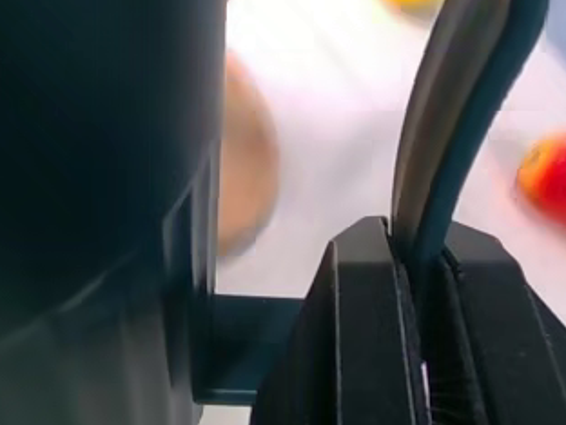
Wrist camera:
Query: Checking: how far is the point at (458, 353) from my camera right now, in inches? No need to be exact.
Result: 3
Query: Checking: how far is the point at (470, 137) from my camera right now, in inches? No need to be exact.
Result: 3
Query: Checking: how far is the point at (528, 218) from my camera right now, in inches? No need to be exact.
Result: 16
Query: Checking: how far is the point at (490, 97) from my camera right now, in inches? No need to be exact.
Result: 3
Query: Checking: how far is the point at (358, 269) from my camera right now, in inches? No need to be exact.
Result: 3
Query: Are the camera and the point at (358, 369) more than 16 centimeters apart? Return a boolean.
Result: False
